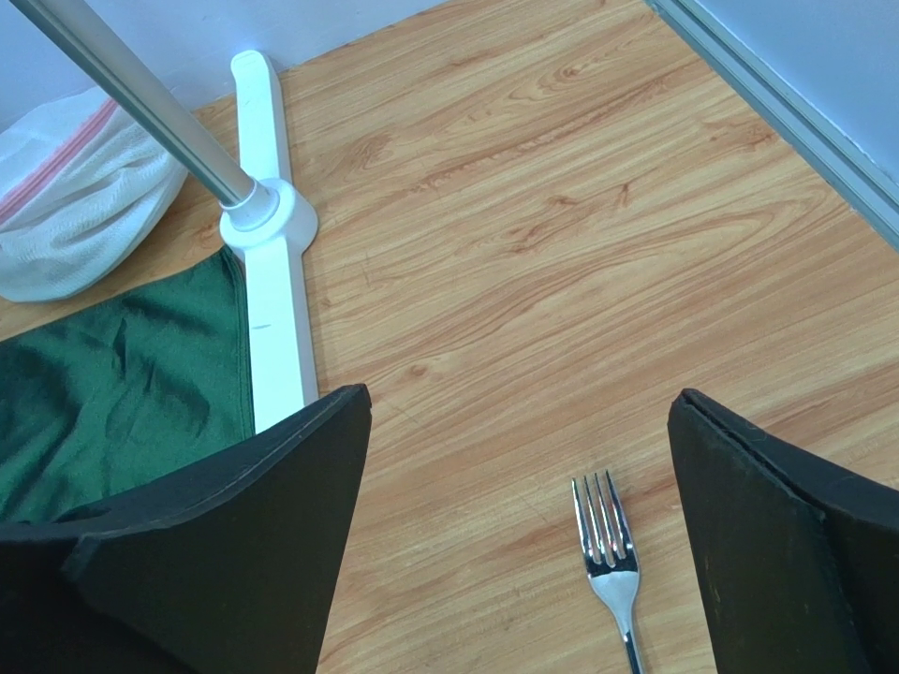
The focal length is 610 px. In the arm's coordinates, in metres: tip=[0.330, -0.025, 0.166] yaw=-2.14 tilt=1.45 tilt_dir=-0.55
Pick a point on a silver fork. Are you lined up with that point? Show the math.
Silver fork: pixel (611, 563)
Where the gripper would land if lowered vertically: (586, 545)
Error right in the picture: about 0.011 m
Error up in the picture: about -0.007 m
Picture right, in the arm's axes = (cos(yaw), sin(yaw)) = (cos(-2.14), sin(-2.14)) = (-0.539, -0.842)
Picture up, in the arm's axes = (-sin(yaw), cos(yaw)) = (0.842, -0.539)
Move = error right * picture right + error up * picture up = 0.011 * (-0.539, -0.842) + (-0.007) * (0.842, -0.539) = (-0.012, -0.005) m
Target = tip + move = (0.330, -0.025) + (-0.012, -0.005) = (0.318, -0.030) m
Length of the move = sqrt((-0.012)^2 + (-0.005)^2) = 0.013 m
Lined up (within 0.02 m)? 0.013 < 0.02, so yes
